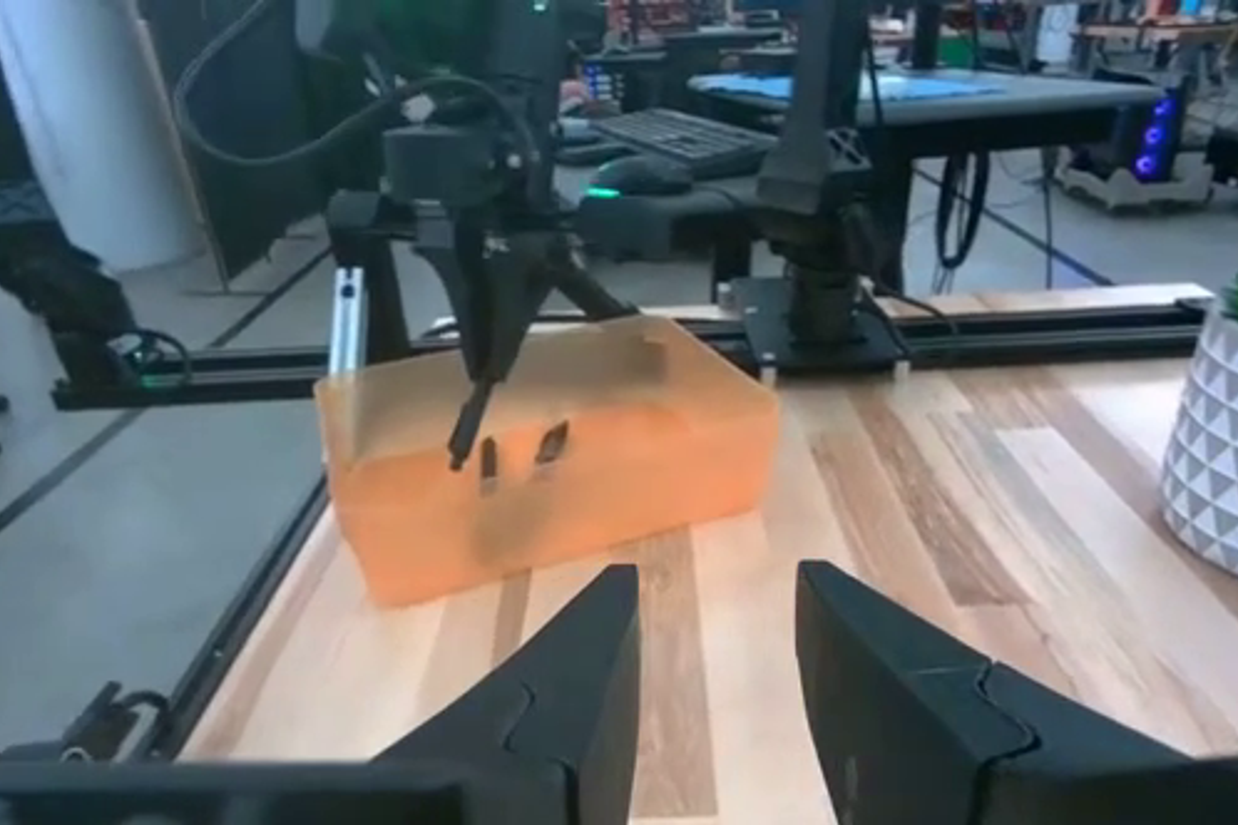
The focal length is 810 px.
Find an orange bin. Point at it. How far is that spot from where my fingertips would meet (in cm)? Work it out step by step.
Where the fingertips would meet: at (720, 588), depth ≈ 10.9 cm
Orange bin: at (664, 463), depth ≈ 44.6 cm
Ahead = object depth - fingertip depth = 44.6 - 10.9 = 33.7 cm
Right of the fingertips ≈ 0.2 cm
Down from the fingertips ≈ -1.2 cm
Distance = √(ahead² + right² + down²) = √(33.7² + 0.2² + (-1.2)²) = 33.7 cm
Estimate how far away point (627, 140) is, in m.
1.149
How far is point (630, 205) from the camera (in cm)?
41.5
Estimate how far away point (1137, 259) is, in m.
3.320
